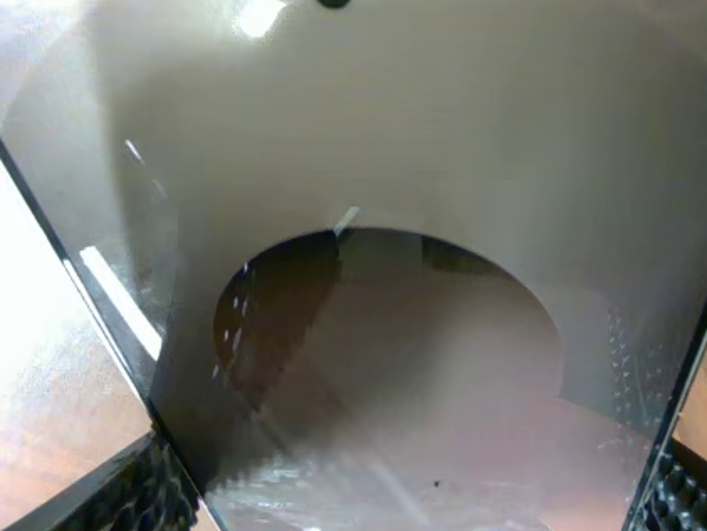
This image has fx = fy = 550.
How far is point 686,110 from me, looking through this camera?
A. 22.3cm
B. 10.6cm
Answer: B
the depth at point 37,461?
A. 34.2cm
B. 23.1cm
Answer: B
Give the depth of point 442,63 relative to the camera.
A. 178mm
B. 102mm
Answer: B
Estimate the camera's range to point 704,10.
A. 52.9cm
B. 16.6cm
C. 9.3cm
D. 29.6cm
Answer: C
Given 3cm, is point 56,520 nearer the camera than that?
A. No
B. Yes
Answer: A
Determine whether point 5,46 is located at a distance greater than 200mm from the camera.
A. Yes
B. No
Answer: B
